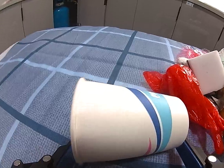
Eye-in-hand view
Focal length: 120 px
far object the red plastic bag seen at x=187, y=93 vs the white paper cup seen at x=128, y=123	red plastic bag
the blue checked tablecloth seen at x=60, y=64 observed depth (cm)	18.9
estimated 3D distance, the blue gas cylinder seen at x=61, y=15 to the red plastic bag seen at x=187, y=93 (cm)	173.0
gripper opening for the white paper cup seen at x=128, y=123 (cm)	5.2
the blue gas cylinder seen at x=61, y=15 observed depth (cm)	107.3
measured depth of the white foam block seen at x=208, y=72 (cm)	14.2
